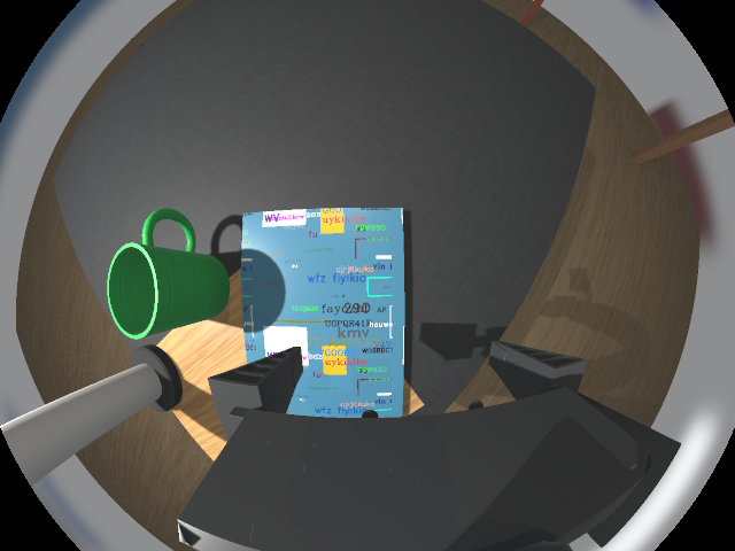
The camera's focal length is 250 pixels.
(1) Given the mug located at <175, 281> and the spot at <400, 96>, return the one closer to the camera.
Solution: The mug located at <175, 281>.
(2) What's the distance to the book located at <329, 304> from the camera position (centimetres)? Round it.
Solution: 22 cm.
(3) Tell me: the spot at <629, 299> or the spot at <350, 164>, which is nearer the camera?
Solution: The spot at <350, 164>.
